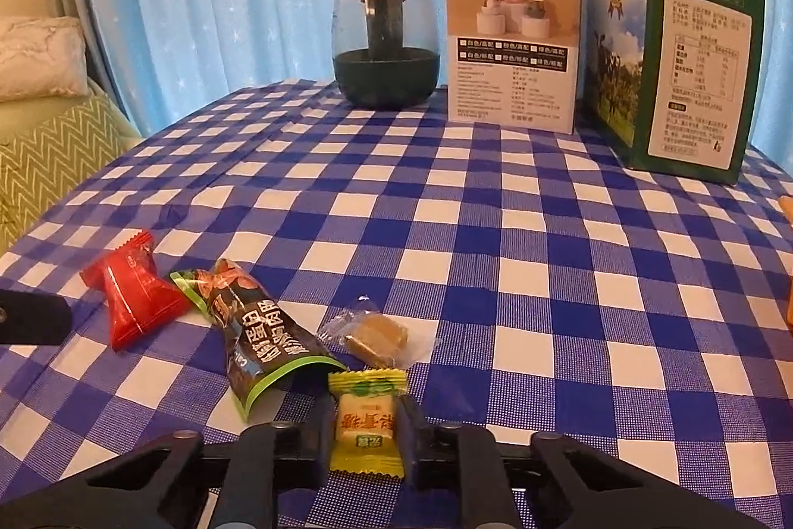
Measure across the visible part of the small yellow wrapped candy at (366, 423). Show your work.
Physical span ≈ 3.6 cm
Edges: (364, 474), (369, 370)
Apparent span = √((369 - 364)² + (474 - 370)²) = 104 px
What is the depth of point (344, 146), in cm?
39.2
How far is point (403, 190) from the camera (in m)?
0.312
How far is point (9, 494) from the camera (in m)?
0.142
